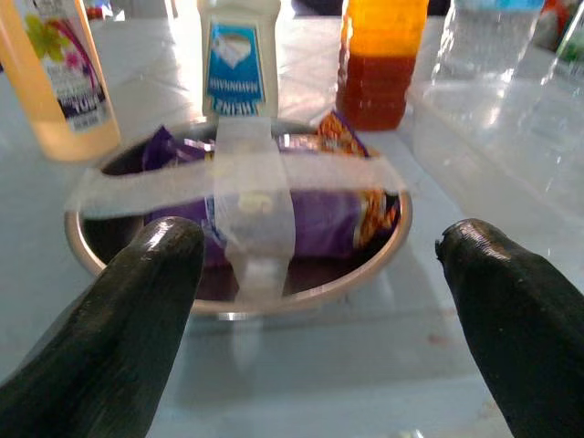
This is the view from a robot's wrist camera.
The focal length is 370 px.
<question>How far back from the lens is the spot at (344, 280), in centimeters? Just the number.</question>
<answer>14.9</answer>
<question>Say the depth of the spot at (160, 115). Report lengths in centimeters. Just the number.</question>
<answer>34.5</answer>
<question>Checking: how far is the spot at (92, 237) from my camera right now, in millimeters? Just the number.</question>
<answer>175</answer>
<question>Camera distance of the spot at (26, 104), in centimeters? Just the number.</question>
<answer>24.5</answer>
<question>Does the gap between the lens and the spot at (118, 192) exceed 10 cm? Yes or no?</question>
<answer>yes</answer>
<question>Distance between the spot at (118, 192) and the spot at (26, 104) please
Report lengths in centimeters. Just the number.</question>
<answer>11.5</answer>
